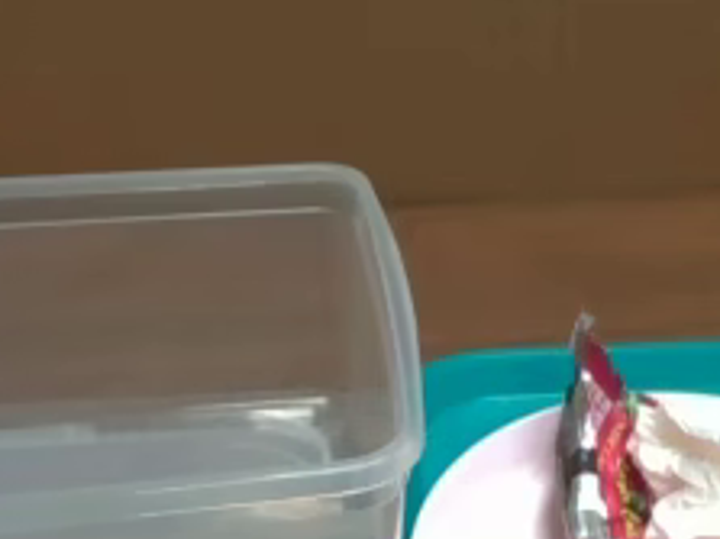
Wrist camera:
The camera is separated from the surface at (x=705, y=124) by 61.9 cm.
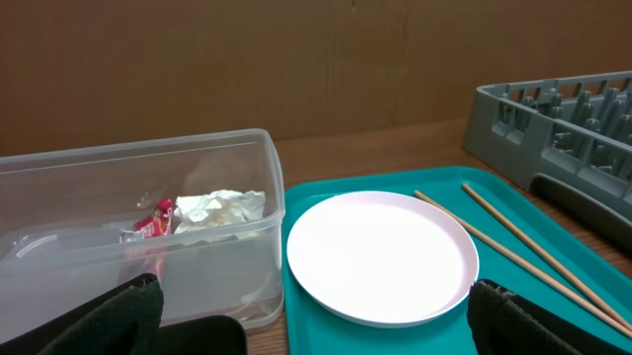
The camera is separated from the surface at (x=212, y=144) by 37.5 cm.
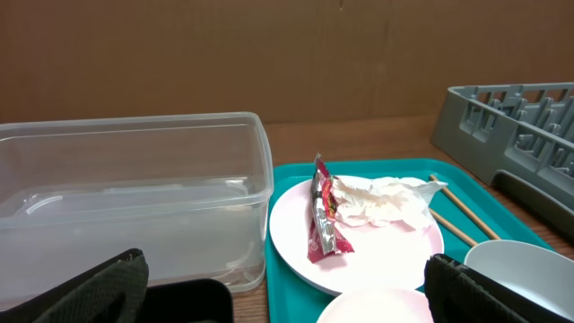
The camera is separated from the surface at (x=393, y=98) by 64.6 cm.
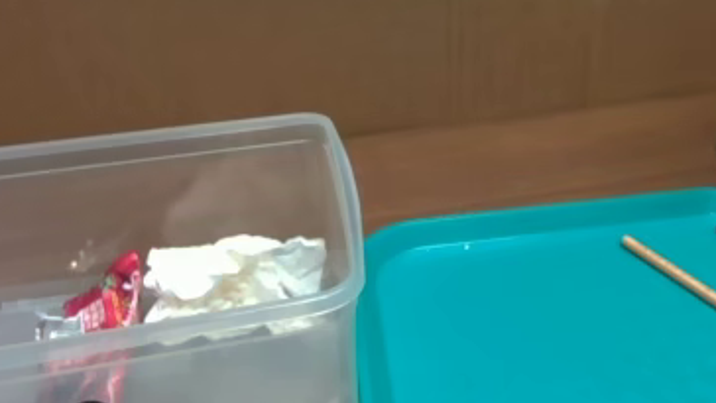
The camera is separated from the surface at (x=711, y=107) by 62.1 cm.
